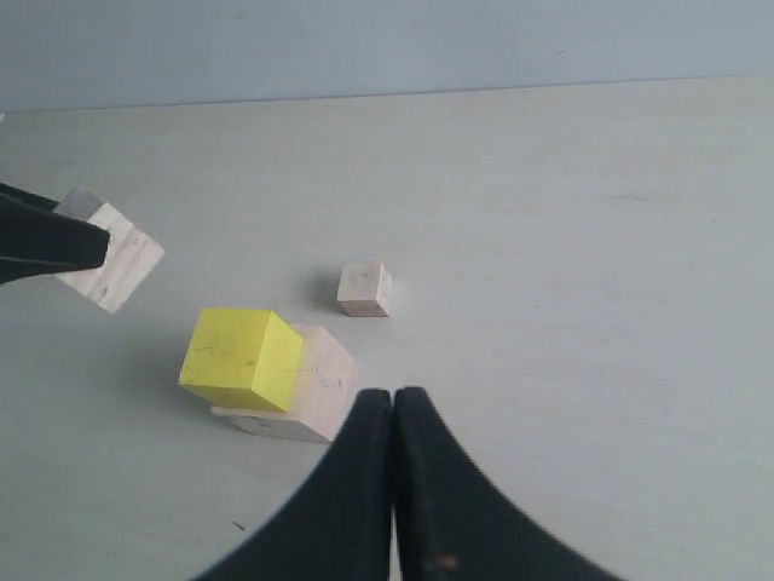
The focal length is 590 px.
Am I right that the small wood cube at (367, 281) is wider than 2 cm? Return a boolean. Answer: true
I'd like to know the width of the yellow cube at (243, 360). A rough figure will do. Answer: 8 cm
